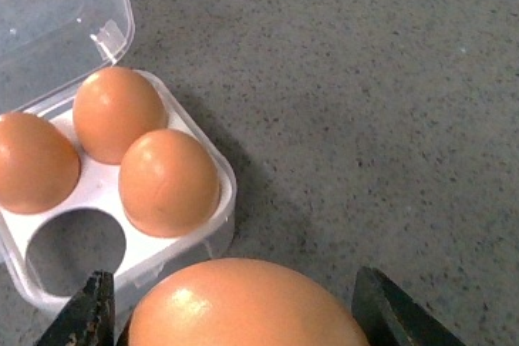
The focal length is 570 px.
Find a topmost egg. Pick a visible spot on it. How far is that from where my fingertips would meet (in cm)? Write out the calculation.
Where the fingertips would meet: at (220, 289), depth: about 10.0 cm
Topmost egg: at (120, 106), depth: about 24.6 cm
Ahead = object depth - fingertip depth = 24.6 - 10.0 = 14.6 cm
Right of the fingertips: about -3.2 cm
Down from the fingertips: about -4.7 cm
Distance = sqrt(ahead^2 + right^2 + down^2) = sqrt(14.6^2 + (-3.2)^2 + (-4.7)^2) = 15.7 cm
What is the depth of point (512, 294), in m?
0.227
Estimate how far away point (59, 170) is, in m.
0.244
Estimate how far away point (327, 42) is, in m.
0.328
